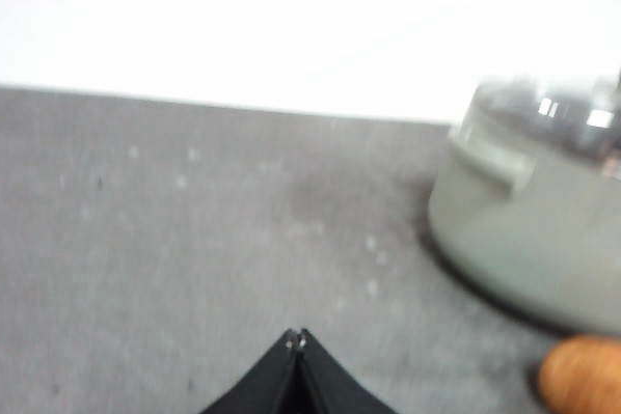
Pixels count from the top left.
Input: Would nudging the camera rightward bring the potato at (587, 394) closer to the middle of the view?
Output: Yes
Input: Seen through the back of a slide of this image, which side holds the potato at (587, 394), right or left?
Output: Left
